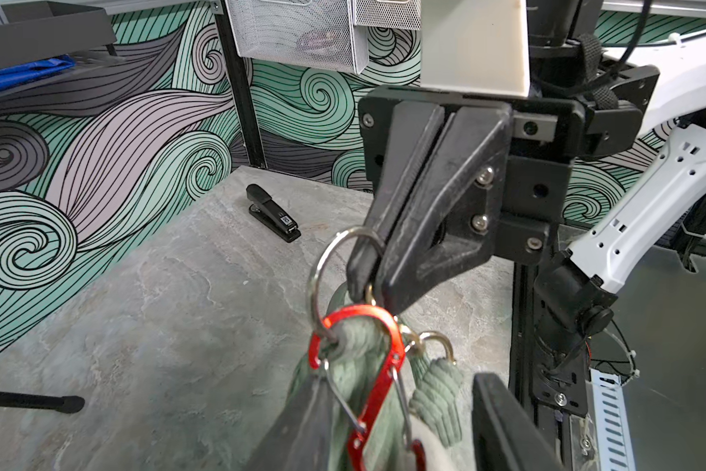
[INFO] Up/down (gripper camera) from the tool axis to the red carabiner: up
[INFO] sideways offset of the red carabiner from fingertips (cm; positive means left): +1.1
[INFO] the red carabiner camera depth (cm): 9.9
